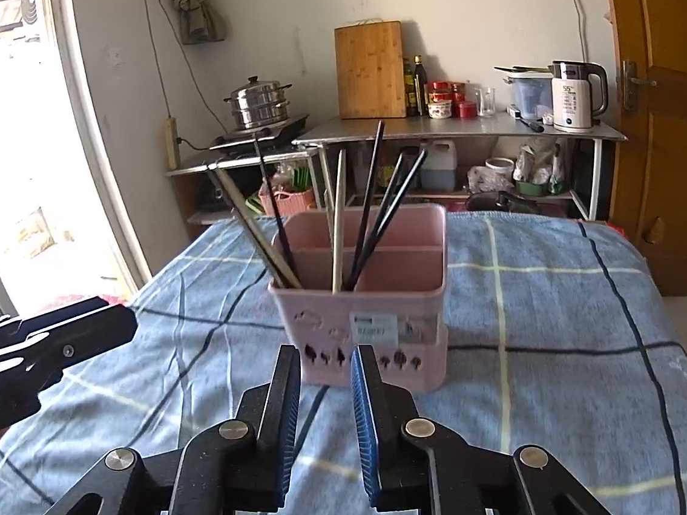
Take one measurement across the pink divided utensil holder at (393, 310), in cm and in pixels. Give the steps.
True size ≈ 13.8 cm
Edge pixels: (275, 299), (444, 298)
Apparent size = √((444 − 275)² + (299 − 298)²) = 169 px
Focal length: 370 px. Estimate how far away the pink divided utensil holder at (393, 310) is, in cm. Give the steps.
Depth = focal length × true size ÷ apparent size = 370 × 13.8 ÷ 169 = 30.2 cm
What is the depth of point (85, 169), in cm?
127.8
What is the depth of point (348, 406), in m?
0.32
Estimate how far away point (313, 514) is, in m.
0.23
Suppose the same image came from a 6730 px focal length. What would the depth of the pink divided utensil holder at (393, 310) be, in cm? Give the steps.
Depth = focal length × true size ÷ apparent size = 6730 × 13.8 ÷ 169 = 549.6 cm
